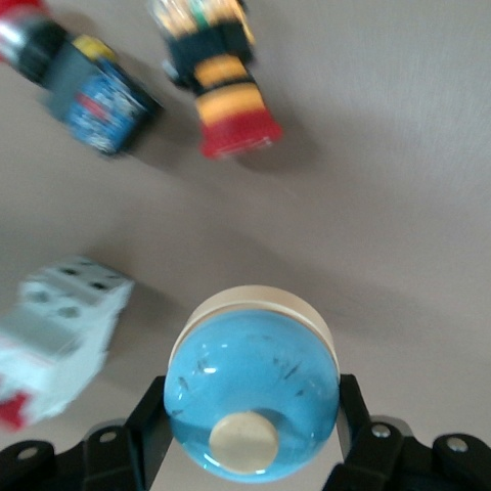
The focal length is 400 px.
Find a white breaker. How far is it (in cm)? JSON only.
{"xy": [34, 360], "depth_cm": 18.2}
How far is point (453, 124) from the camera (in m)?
0.185
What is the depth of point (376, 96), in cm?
18.6
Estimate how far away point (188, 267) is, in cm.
22.7
